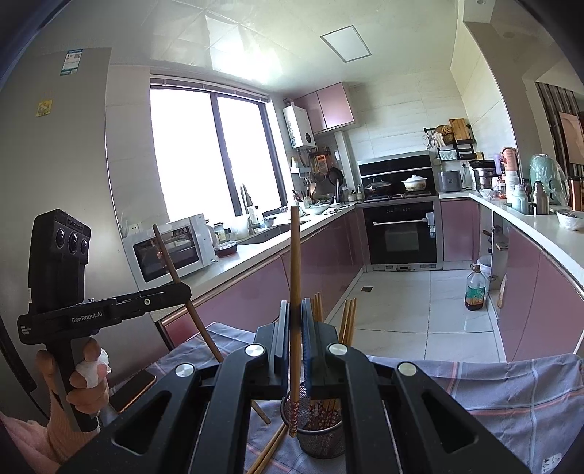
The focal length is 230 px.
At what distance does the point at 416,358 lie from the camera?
1.098m

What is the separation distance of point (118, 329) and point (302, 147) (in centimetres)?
253.2

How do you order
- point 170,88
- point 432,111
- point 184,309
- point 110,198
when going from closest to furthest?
point 110,198, point 184,309, point 170,88, point 432,111

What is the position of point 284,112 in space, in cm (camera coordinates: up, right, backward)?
(162.8, -9.9, -225.0)

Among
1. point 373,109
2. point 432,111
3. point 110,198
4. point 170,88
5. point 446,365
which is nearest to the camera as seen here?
point 446,365

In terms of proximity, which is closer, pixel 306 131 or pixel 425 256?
pixel 425 256

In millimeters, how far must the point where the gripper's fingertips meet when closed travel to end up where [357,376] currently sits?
69

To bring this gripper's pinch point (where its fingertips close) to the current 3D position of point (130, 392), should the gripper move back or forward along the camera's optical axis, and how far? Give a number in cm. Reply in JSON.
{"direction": "forward", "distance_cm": 21.4}

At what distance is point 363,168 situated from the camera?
2495 millimetres

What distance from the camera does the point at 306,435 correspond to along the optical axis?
0.620ft

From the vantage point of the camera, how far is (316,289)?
1543 mm

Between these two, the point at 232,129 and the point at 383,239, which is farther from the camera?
the point at 383,239

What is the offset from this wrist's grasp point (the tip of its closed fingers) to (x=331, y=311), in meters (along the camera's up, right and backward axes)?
(-0.443, 0.311, -1.630)

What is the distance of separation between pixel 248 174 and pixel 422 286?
6.462 ft

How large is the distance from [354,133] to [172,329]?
2.813 metres

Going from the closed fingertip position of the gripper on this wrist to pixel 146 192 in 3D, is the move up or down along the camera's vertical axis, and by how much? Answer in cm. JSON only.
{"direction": "up", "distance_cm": 38.6}

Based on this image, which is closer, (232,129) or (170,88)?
(170,88)

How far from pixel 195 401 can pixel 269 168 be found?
2.468 m

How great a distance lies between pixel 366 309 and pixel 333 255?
54.8cm

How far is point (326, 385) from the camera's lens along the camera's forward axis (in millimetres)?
65

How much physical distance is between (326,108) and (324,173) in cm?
84.8

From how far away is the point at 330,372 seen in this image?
7.0 cm

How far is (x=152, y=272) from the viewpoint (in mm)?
802

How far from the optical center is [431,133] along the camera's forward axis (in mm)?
1953

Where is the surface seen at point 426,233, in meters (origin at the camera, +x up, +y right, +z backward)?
(0.193, 1.326, -1.958)

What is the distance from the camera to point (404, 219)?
6.710 feet

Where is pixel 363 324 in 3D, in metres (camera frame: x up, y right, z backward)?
(-0.552, 0.534, -1.596)
